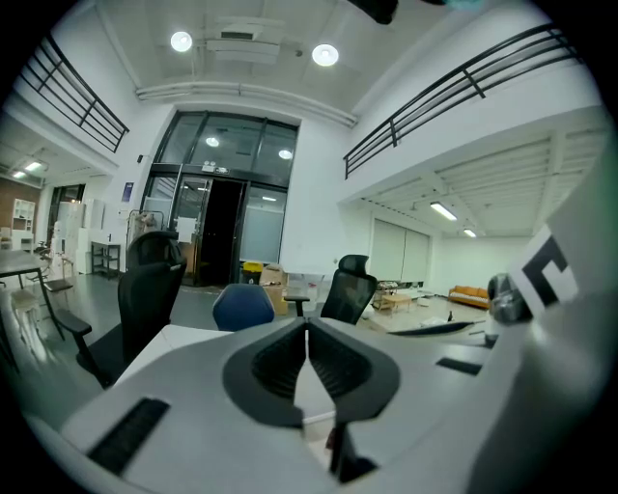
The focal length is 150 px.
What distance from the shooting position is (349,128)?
341.8 centimetres

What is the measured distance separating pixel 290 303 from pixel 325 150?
375.0 cm

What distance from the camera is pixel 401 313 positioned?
3.153 meters

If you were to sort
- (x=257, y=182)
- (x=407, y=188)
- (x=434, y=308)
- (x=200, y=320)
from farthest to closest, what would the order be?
(x=434, y=308) → (x=257, y=182) → (x=407, y=188) → (x=200, y=320)

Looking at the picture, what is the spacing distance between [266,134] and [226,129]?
1.057m

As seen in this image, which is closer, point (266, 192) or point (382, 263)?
point (266, 192)

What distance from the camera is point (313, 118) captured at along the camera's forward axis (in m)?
3.183

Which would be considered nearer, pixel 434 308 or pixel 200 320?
pixel 200 320

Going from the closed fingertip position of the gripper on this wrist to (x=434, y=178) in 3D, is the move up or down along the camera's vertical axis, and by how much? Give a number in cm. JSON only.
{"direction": "up", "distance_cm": 113.0}

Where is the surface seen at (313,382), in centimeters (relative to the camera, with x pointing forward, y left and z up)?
(25.6, -1.1, -30.4)

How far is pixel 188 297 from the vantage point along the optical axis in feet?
7.070

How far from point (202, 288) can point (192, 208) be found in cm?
173.7

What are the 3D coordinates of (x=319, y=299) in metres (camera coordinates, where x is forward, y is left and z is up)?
(3.016, -0.227, -1.129)

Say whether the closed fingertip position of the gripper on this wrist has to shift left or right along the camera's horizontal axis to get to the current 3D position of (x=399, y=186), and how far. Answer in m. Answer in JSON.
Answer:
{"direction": "right", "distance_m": 1.794}

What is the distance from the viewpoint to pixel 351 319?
0.953m

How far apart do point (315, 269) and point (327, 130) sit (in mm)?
3717

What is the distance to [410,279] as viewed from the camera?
15.153 ft

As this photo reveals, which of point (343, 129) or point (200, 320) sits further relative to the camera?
point (343, 129)

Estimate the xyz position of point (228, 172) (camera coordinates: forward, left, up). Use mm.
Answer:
(2775, 1768, 1658)

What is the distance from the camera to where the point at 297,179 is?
10.293ft

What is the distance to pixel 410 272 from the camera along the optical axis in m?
4.603

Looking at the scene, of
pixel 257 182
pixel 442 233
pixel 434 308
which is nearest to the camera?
pixel 257 182

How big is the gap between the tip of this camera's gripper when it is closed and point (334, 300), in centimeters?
120.3

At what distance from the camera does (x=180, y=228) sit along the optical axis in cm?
252.4

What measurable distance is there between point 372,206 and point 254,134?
3.654 meters

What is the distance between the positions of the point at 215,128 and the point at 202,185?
1.649 metres

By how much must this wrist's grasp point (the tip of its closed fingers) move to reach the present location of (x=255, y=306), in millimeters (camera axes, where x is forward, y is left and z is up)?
(867, 392, -376)
